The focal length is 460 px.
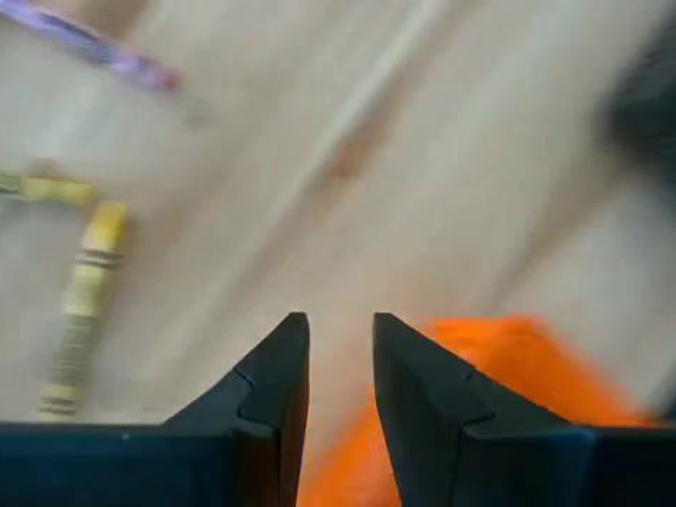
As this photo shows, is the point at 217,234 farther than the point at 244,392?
Yes

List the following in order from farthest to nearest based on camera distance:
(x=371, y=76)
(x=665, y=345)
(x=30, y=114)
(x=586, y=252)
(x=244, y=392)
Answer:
1. (x=665, y=345)
2. (x=586, y=252)
3. (x=371, y=76)
4. (x=30, y=114)
5. (x=244, y=392)

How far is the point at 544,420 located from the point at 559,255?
19.0cm

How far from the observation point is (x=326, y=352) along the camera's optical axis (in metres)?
0.205

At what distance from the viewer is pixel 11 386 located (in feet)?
0.557

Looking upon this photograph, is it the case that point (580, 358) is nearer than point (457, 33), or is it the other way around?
point (457, 33)

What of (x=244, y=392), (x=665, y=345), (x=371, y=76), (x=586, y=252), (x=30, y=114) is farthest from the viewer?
(x=665, y=345)

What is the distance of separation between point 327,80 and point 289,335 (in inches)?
5.20

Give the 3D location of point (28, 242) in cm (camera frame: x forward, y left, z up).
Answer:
(16.5, 11.8, 0.4)

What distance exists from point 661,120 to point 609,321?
0.329ft

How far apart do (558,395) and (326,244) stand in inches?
4.25

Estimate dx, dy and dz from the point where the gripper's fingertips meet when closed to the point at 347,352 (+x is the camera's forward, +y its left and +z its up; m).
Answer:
(0.098, -0.002, -0.025)

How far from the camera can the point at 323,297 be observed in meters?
0.201

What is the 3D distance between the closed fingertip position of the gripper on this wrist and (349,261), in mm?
93

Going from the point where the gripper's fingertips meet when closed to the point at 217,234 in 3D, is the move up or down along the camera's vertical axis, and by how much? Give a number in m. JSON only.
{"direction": "up", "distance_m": 0.028}

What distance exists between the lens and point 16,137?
6.25 inches

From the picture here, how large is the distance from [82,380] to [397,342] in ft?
0.494

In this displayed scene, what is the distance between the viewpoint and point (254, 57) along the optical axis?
0.179 m

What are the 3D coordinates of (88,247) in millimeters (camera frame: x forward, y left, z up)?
(171, 98, 3)

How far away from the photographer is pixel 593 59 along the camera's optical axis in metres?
0.221

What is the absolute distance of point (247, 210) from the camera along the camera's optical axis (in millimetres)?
186

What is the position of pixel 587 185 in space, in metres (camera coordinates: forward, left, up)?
(0.230, -0.121, 0.033)

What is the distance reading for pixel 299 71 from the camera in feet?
0.605

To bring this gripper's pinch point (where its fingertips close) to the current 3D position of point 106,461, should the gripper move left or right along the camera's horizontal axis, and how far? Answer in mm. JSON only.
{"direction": "left", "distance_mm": 19}

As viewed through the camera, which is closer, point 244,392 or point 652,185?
point 244,392

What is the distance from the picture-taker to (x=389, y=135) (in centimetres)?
19.9

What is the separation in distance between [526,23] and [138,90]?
0.555 ft
